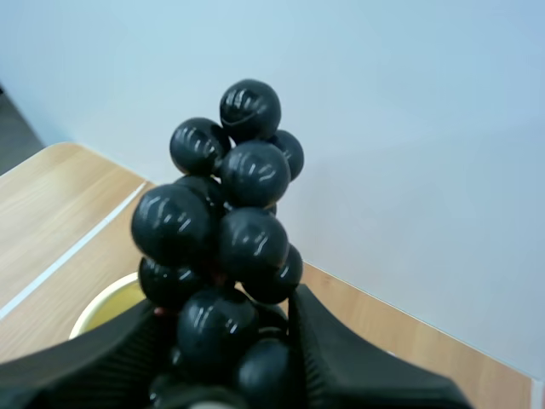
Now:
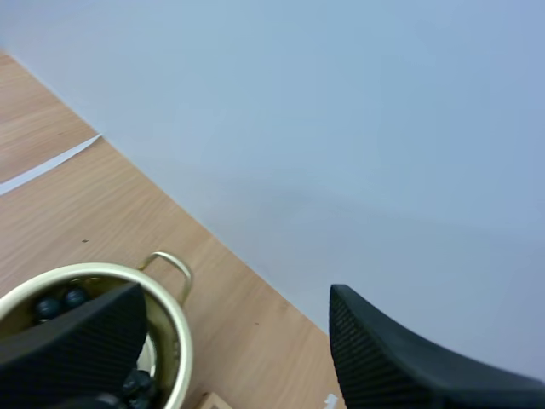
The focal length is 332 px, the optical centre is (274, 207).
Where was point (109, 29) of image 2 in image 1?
[122, 95]
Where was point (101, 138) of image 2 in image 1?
[149, 181]
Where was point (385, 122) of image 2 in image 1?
[310, 80]
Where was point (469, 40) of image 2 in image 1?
out of view
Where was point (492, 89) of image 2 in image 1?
[363, 18]
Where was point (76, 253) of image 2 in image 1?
hidden
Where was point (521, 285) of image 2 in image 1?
[495, 181]
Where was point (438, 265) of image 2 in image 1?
[419, 190]
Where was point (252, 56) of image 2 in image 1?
[207, 72]
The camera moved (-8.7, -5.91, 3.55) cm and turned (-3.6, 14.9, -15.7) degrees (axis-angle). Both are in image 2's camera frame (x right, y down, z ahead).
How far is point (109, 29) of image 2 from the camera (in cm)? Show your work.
Match in image 1: (122, 95)
Lens distortion: small
With the camera's turn undone = (122, 95) rotated by (3.6, -14.9, 15.7) degrees = (44, -7)
Disparity in x = 44 - 109 = -65 px
Pixels from centre = 44 - 274 = -230 px
Depth = (focal length * move right - pixels from centre * move ahead) / disparity = (332 * (-8.7) - (-230) * 3.55) / (-65) = (-2888.4 - (-816.5)) / (-65) = -2071.9 / (-65) = 31.9 cm
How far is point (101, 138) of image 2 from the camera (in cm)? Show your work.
Match in image 1: (149, 181)
Lens distortion: small
With the camera's turn undone = (149, 181) rotated by (3.6, -14.9, 15.7) degrees = (54, 103)
Disparity in x = 54 - 101 = -47 px
Pixels from centre = 54 - 274 = -220 px
Depth = (focal length * move right - pixels from centre * move ahead) / disparity = (332 * (-8.7) - (-220) * 3.55) / (-47) = (-2888.4 - (-781)) / (-47) = -2107.4 / (-47) = 44.8 cm
